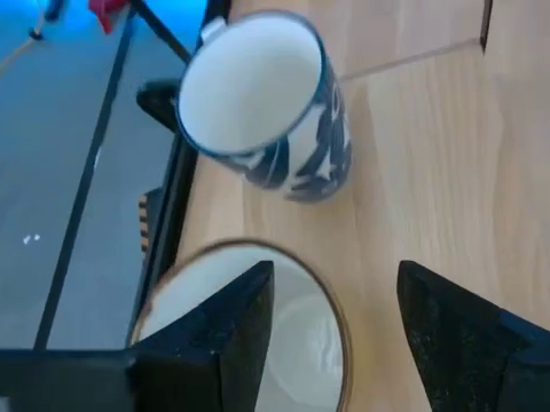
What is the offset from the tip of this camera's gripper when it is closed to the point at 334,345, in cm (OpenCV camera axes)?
(0.3, 2.8, 1.9)

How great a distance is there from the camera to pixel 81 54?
2.05 m

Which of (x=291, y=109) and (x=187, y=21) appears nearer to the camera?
(x=291, y=109)

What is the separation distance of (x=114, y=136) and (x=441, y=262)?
1.77 metres

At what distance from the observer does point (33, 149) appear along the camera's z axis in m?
1.94

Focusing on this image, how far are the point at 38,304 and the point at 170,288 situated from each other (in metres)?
1.76

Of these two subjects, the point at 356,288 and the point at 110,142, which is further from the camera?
the point at 110,142

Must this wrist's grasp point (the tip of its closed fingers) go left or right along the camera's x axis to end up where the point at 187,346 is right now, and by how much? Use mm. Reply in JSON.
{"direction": "left", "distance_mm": 32}

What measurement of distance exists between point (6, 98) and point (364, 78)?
250.6cm

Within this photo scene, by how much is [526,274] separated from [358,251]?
0.10 m

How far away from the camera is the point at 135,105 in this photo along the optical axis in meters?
1.76

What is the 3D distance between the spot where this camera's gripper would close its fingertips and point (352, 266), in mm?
145

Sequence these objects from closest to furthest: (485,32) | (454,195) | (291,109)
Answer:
(291,109), (454,195), (485,32)

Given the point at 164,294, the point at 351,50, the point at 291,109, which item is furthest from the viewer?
the point at 351,50

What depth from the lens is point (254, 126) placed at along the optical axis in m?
0.19

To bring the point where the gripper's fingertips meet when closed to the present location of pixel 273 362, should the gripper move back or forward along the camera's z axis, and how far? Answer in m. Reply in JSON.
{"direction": "forward", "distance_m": 0.029}

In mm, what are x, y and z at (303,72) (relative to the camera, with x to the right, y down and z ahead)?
(14, -66, 184)

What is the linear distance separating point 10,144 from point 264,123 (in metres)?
2.31

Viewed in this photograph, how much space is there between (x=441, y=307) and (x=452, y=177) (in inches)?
7.36

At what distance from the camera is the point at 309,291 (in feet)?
0.45

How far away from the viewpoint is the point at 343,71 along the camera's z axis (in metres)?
0.35

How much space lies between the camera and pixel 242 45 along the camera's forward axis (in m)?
0.20

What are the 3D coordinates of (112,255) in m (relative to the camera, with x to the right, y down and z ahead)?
(-0.646, 0.200, 1.526)

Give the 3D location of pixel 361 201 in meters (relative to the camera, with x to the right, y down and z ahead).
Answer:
(0.061, -0.003, 0.259)

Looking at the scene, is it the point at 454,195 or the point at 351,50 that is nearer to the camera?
the point at 454,195

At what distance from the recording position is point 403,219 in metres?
0.24

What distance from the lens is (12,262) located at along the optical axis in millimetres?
1743
